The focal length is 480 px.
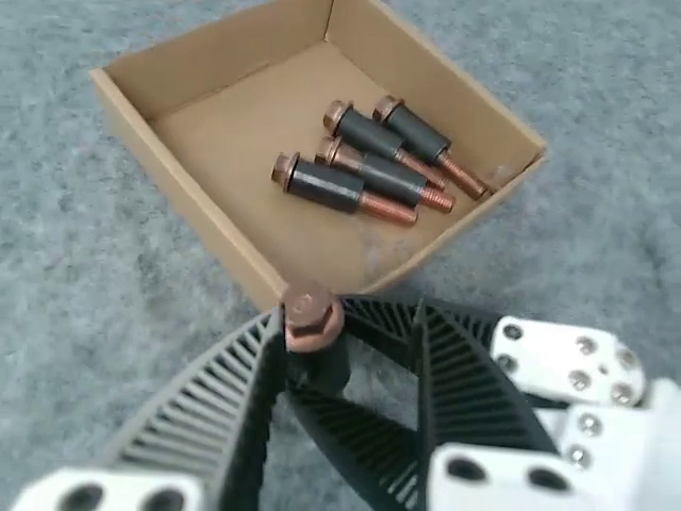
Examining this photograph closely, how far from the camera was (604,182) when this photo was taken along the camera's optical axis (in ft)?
0.91

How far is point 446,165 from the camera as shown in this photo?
0.26m

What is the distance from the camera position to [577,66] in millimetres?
335

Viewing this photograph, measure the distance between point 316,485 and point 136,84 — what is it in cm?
20.9

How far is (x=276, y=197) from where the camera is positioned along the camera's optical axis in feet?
0.81

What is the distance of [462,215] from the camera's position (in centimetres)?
25.6

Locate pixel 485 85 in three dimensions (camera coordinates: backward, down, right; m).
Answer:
(-0.314, -0.112, 0.094)

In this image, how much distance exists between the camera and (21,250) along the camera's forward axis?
216 millimetres

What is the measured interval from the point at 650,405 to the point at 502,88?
24.6 centimetres

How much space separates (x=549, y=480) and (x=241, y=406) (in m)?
0.05

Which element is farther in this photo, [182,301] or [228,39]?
[228,39]

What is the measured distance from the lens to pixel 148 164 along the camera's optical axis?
0.747 feet

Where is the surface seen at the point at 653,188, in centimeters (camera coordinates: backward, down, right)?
(-28.0, -4.0, 18.2)

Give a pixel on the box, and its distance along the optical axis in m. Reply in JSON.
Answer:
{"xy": [203, 59], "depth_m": 0.260}

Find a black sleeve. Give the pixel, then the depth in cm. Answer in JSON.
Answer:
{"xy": [320, 371], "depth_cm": 14.3}

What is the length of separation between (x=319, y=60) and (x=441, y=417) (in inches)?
10.57

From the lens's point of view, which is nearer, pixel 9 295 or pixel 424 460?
pixel 424 460

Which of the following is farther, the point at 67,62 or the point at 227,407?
the point at 67,62

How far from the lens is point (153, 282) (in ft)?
0.71
